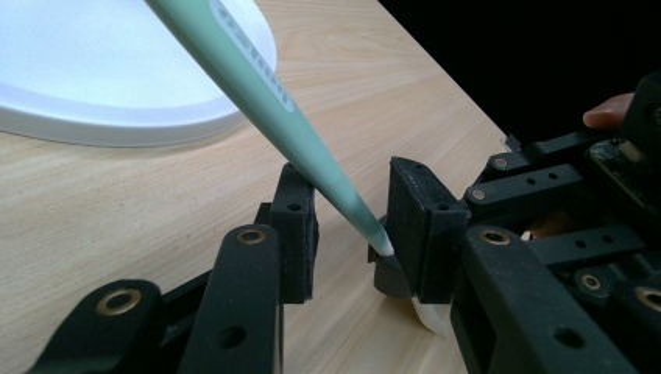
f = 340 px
Distance, the tabletop at [117, 203] to the surface at [594, 278]?
[A] 9.7 cm
[B] 17.1 cm
[C] 5.6 cm
B
What distance separates the tabletop at [117, 203] from the camera?
[A] 12.7 cm
[B] 121.8 cm
[C] 57.4 cm
[D] 27.1 cm
A
depth of the surface at [346, 275]
[A] 16.9 cm
[B] 26.9 cm
[C] 42.8 cm
A
Is the surface at [75, 116] nearer to the camera than the surface at [368, 264], or the other way round?
[A] the surface at [75, 116]
[B] the surface at [368, 264]
A
